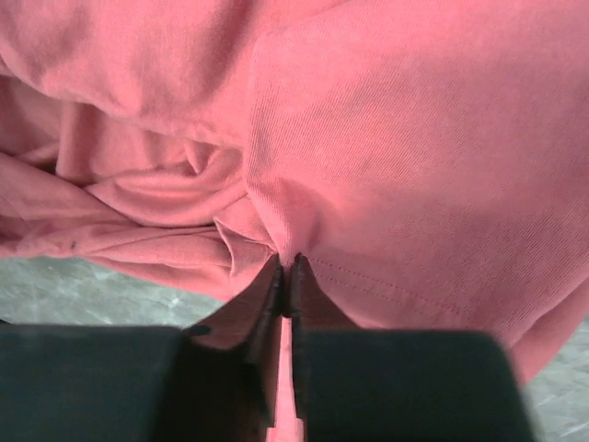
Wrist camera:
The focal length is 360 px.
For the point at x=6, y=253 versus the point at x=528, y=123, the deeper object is the point at x=6, y=253.
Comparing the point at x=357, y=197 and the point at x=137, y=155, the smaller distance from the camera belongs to the point at x=357, y=197.
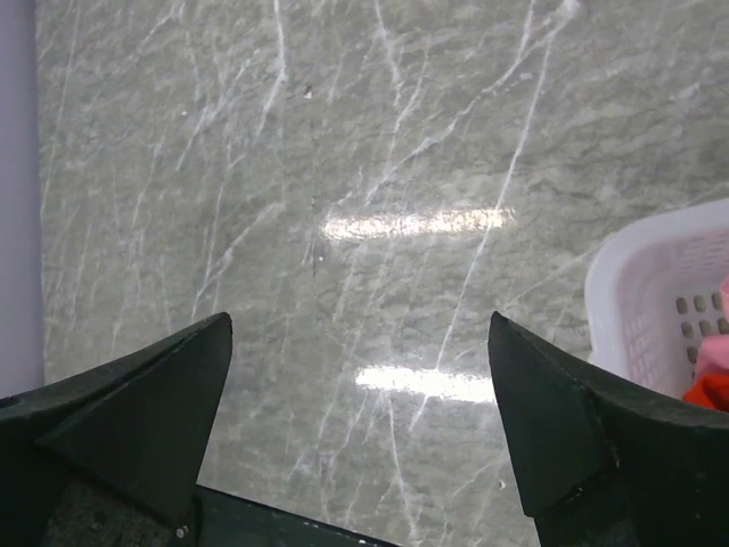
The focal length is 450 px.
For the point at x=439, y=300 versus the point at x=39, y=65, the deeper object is the point at x=39, y=65.
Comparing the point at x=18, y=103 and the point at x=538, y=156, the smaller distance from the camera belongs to the point at x=538, y=156.
